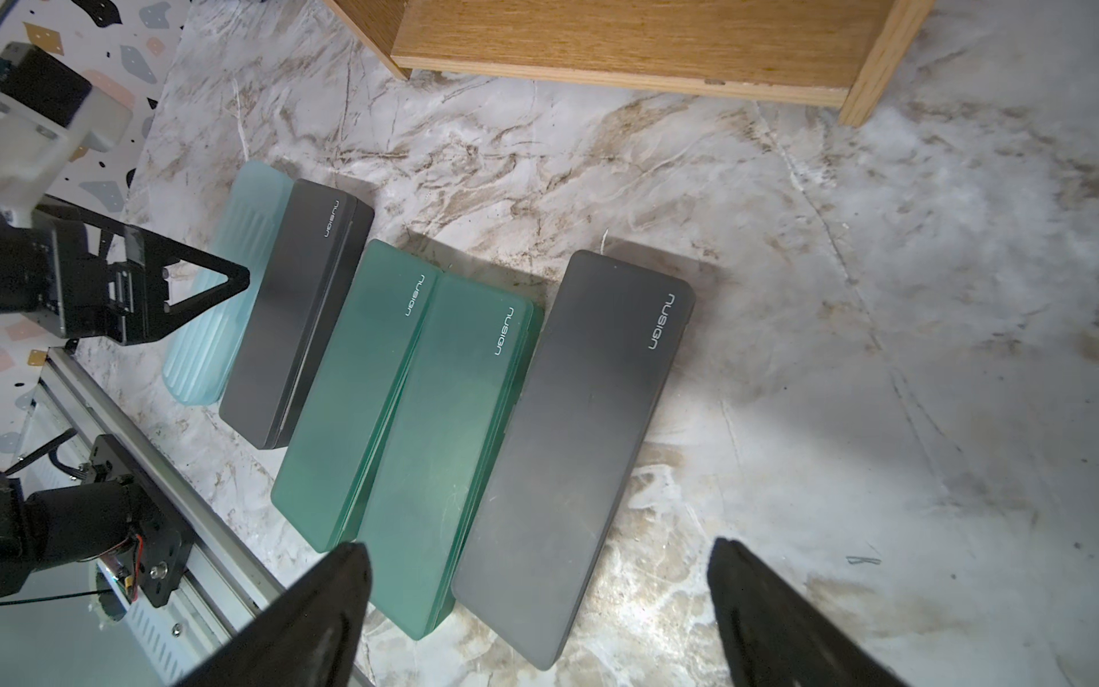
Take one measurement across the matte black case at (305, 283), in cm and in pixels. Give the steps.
Physical size ≈ 19.4 cm
Edge pixels: (252, 443), (337, 190)
Apparent size = √((337 − 252)² + (443 − 190)²) = 267 px
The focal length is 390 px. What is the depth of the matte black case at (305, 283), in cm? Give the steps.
Depth = focal length × physical size ÷ apparent size = 390 × 19.4 ÷ 267 = 28.3 cm
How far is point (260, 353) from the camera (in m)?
0.307
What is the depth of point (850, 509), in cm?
17.4
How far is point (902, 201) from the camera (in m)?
0.179
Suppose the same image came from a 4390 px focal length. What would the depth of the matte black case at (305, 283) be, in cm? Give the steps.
Depth = focal length × physical size ÷ apparent size = 4390 × 19.4 ÷ 267 = 319.0 cm
